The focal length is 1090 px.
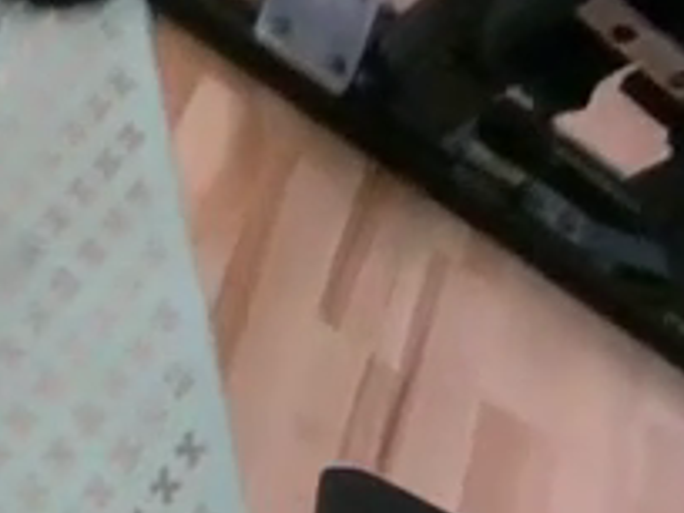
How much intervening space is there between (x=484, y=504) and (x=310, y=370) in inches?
3.79

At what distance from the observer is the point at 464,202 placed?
0.552 meters

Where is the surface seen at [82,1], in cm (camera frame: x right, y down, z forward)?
(-6.6, -6.6, 27.6)

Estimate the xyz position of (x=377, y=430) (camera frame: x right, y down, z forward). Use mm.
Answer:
(13, 73, 467)

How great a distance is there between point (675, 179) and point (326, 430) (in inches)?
7.08

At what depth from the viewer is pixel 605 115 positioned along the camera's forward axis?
63.4cm

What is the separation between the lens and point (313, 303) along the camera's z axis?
0.477 m

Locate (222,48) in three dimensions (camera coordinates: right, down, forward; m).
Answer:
(-0.055, -0.095, 0.503)

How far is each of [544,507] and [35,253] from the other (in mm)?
326

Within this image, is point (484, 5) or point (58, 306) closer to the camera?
point (58, 306)

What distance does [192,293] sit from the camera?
0.869ft

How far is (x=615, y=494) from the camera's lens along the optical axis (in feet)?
1.761

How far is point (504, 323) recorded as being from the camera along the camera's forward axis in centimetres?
54.3

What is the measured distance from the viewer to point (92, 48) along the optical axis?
27.5 cm

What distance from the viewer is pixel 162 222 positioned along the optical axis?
267 millimetres

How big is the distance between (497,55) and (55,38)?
4.89 inches

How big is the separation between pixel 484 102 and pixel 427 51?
0.040 metres

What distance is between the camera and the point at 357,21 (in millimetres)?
535

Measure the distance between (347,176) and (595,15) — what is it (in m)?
0.225
